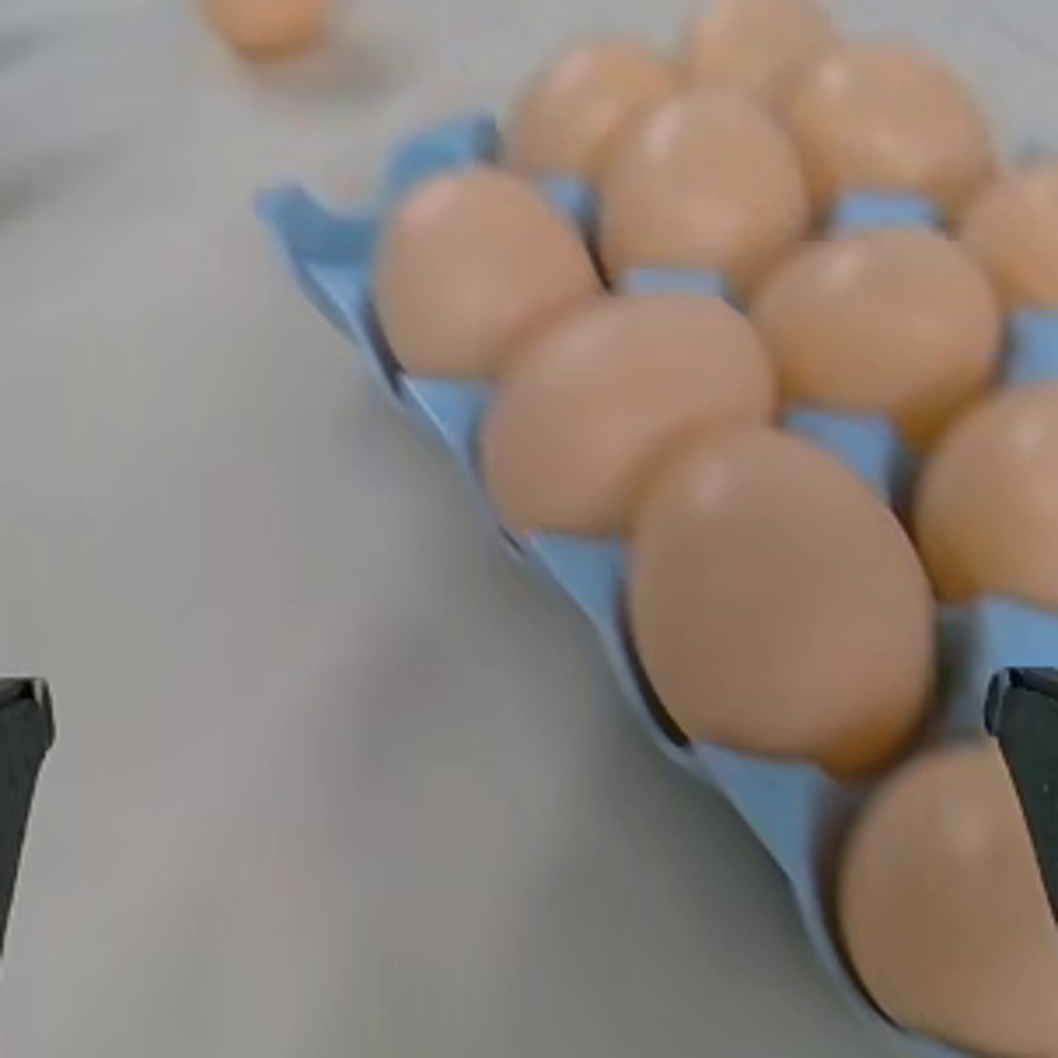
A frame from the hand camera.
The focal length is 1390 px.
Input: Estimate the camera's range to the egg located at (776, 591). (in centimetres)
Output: 18.4
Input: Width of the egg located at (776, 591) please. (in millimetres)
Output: 41
